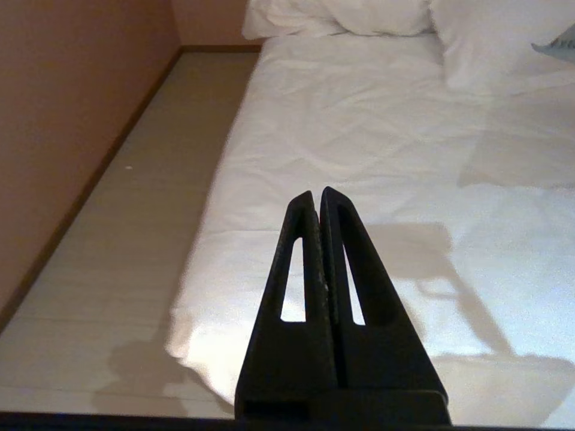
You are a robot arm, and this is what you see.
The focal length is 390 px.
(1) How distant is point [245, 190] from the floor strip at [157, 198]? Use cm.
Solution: ~94.5 cm
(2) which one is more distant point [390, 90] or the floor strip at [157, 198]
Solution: the floor strip at [157, 198]
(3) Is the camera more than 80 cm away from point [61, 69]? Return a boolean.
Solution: true
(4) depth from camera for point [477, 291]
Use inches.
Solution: ~20.0 in
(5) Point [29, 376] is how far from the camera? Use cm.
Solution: ~102.8 cm
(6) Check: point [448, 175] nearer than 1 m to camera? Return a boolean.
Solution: true
